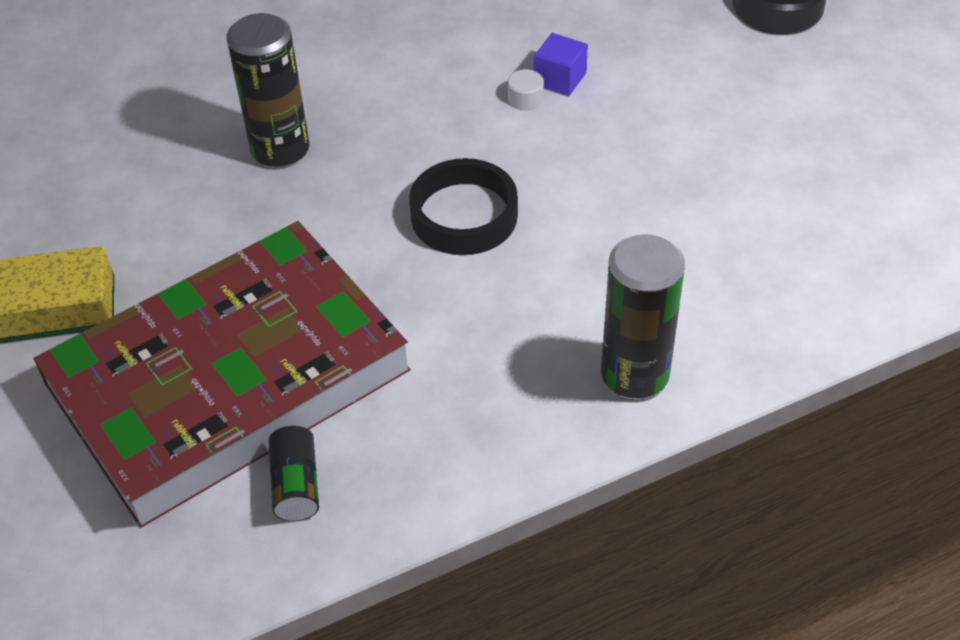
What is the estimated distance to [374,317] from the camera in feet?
3.419

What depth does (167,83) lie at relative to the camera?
1277 millimetres

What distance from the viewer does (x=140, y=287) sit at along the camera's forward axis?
1.115m

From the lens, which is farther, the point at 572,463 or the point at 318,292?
the point at 318,292

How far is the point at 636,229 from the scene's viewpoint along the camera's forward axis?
1143mm

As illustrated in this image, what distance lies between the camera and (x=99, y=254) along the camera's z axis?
1.089 m

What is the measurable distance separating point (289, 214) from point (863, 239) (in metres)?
0.484

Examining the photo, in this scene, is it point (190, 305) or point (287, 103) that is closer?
point (190, 305)

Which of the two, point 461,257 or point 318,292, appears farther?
point 461,257

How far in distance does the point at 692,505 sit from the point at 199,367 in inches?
37.82

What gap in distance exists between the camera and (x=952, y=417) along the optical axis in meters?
1.892

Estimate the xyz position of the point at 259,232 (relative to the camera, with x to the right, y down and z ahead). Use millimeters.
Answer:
(-187, -74, 1151)

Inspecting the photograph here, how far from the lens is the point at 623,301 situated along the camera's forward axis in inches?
37.24

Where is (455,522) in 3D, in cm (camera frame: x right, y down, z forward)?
(-1.7, 14.4, 96.6)

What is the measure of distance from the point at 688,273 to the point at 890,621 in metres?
0.797

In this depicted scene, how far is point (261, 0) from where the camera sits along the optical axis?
4.441 feet

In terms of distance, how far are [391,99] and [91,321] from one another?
354 millimetres

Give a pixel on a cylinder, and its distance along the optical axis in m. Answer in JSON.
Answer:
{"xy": [525, 89], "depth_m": 1.226}
